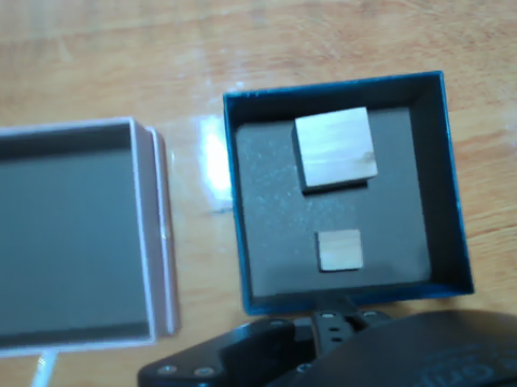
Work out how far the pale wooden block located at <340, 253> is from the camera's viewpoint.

It's 355 millimetres away.

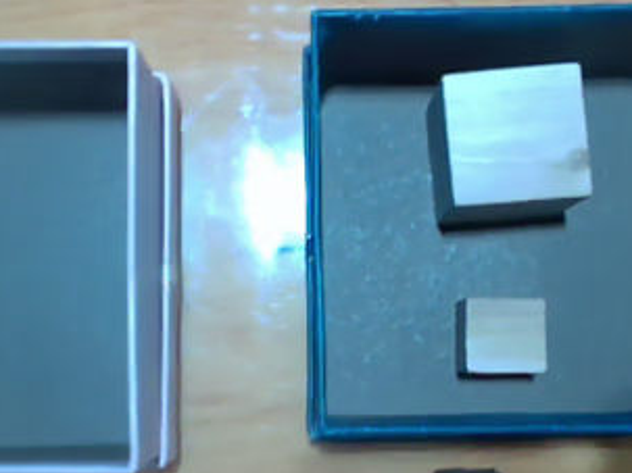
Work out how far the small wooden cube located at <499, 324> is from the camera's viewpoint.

It's 356 millimetres away.

